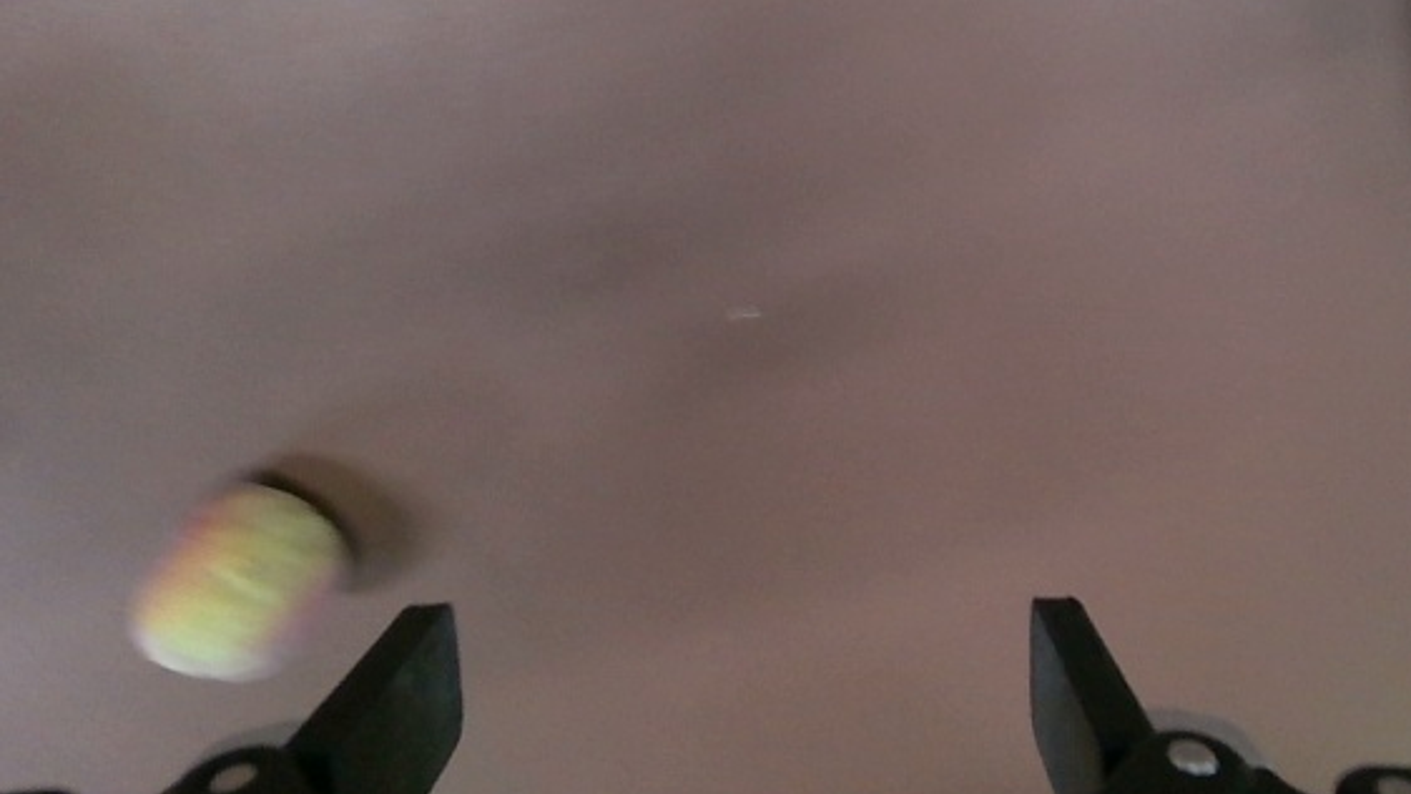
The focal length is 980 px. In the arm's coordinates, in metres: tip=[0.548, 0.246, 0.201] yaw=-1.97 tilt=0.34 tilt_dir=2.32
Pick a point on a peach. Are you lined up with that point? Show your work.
Peach: at (234, 584)
Spot straight below the gripper: (853, 194)
Error right in the picture ≈ -0.236 m
Error up in the picture ≈ -0.145 m
Picture right, in the arm's axes = (cos(yaw), sin(yaw)) = (cos(-1.97), sin(-1.97)) = (-0.389, -0.921)
Picture up, in the arm's axes = (-sin(yaw), cos(yaw)) = (0.921, -0.389)
Move = error right × picture right + error up × picture up = -0.236 × (-0.389, -0.921) + (-0.145) × (0.921, -0.389) = (-0.042, 0.274) m
Goal = tip + move = (0.548, 0.246) + (-0.042, 0.274) = (0.506, 0.520) m
Distance to move = √((-0.042)² + 0.274²) = 0.277 m
Lined up (within 0.02 m)? 0.277 ≥ 0.02, so no
